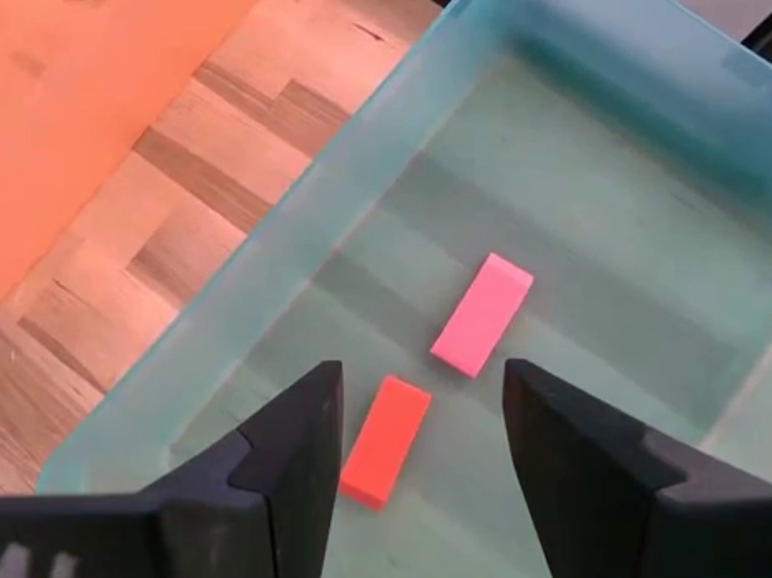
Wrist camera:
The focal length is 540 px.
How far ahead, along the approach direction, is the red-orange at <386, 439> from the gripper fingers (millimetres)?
81 mm
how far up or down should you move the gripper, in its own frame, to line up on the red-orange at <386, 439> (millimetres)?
down: 73 mm
